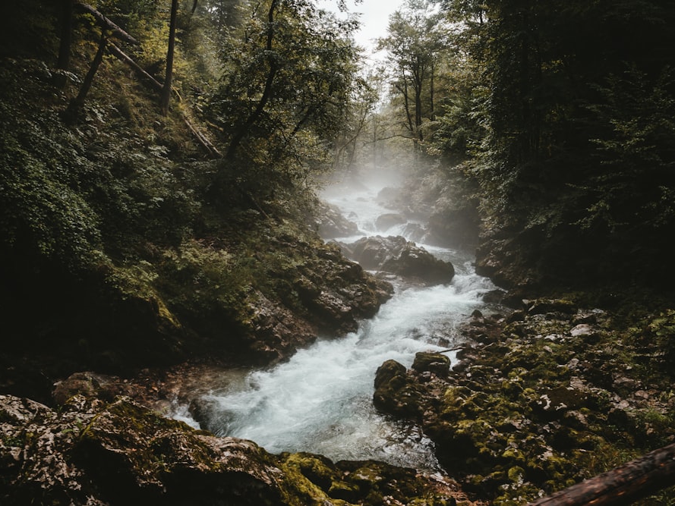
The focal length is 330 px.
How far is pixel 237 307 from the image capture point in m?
9.22

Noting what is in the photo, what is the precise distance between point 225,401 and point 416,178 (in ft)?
96.2

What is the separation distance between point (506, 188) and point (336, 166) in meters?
34.5

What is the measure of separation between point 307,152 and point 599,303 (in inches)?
450

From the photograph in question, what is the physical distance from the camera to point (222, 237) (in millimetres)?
11066

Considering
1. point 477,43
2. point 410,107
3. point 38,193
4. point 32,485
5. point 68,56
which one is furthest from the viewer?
point 410,107

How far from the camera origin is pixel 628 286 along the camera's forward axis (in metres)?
9.31

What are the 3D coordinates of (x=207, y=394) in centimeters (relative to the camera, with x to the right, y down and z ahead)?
(-289, 315, 750)

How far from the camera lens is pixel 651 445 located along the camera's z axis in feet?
15.4

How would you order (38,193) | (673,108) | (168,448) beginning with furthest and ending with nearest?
(673,108), (38,193), (168,448)

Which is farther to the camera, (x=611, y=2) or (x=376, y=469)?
(x=611, y=2)

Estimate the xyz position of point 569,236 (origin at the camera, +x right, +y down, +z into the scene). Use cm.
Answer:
(838, -61, 1165)

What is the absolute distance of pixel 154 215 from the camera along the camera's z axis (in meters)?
9.60

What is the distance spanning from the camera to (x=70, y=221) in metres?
6.88

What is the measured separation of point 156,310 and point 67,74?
7205mm

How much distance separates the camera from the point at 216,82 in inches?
539

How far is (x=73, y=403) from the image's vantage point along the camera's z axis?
341cm

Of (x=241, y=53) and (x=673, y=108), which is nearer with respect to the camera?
(x=673, y=108)

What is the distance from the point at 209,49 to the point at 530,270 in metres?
20.2

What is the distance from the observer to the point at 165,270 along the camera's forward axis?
8894 millimetres

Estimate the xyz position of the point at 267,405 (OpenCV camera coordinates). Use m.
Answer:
(-1.57, 3.46, 7.58)

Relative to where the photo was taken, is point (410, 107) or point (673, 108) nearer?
point (673, 108)

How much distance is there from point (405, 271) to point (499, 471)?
1257 centimetres
